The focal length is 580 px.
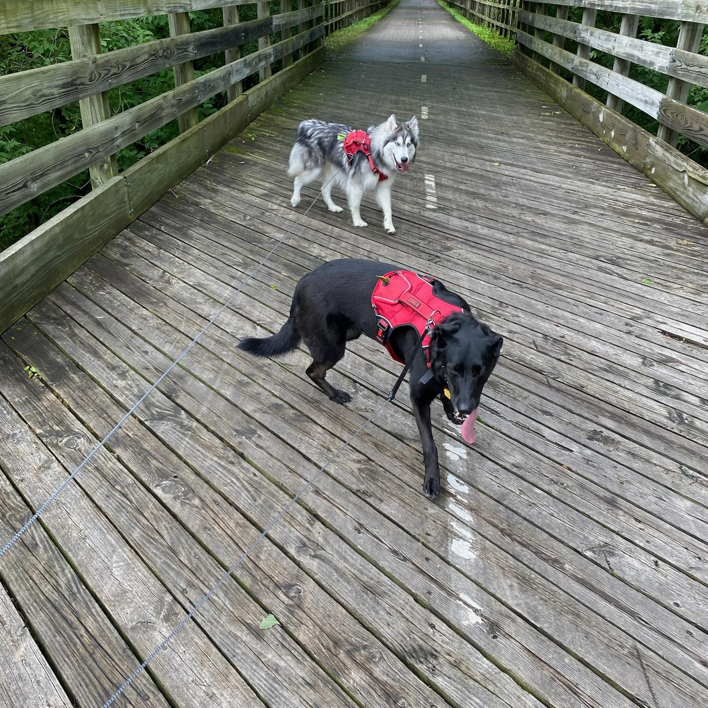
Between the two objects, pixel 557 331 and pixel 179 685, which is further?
pixel 557 331

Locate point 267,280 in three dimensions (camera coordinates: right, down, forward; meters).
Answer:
(-0.67, -0.57, 4.51)

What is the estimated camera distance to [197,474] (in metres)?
2.79

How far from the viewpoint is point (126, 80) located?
4.93 m

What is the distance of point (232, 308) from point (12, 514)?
6.56ft

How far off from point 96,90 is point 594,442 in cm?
432

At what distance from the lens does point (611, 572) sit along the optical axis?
2350mm

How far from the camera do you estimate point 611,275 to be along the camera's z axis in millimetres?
4637

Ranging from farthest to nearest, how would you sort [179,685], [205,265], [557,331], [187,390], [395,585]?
1. [205,265]
2. [557,331]
3. [187,390]
4. [395,585]
5. [179,685]

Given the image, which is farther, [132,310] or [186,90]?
[186,90]

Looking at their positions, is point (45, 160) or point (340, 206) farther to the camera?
point (340, 206)

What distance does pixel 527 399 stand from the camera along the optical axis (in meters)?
3.33

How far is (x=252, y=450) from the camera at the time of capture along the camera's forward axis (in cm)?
294

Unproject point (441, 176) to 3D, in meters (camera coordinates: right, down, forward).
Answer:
(1.03, -2.09, 6.86)

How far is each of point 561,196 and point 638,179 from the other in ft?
3.42

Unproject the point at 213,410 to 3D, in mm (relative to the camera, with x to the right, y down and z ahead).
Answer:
(-771, 311, 3197)

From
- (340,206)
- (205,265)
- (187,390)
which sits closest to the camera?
(187,390)

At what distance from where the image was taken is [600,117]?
8078 millimetres

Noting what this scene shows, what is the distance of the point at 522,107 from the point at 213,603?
33.2 feet

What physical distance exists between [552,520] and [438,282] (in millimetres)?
1198

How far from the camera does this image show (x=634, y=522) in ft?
8.43

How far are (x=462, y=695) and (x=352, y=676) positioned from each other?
368 millimetres

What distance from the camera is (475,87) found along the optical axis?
12.0 metres
